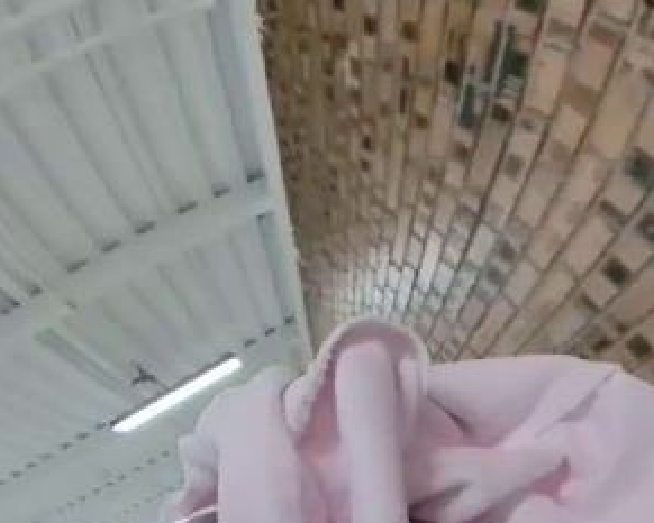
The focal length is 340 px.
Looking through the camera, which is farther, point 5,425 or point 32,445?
point 32,445

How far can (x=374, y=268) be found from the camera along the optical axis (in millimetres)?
1248

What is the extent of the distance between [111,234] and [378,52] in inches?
67.13

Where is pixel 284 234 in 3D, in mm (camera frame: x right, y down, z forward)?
(-254, -165, 2048)

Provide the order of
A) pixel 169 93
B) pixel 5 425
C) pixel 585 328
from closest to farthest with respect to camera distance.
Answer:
pixel 585 328, pixel 169 93, pixel 5 425

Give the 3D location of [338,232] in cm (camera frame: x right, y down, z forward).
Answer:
(4.6, -11.9, 138.5)

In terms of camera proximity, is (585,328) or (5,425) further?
(5,425)

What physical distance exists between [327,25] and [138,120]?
1.100 metres

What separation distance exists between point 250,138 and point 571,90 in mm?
1725

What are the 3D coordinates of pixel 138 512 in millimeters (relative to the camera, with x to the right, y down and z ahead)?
(-3245, 4155, 4250)

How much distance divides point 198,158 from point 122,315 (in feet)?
4.022

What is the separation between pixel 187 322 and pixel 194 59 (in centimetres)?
186.6

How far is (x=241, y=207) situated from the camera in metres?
1.984

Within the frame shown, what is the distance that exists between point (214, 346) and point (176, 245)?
4.659ft

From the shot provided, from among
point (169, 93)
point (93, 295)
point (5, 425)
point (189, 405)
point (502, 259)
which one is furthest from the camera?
point (189, 405)

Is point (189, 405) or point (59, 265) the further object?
point (189, 405)

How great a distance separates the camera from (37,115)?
1.189 meters

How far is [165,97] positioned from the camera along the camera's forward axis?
1.503 meters

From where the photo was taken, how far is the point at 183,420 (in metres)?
3.483

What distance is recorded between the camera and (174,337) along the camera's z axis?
2.568m

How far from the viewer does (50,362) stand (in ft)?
6.387

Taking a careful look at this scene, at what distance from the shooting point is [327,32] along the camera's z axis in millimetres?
857

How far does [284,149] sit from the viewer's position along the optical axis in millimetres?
1488
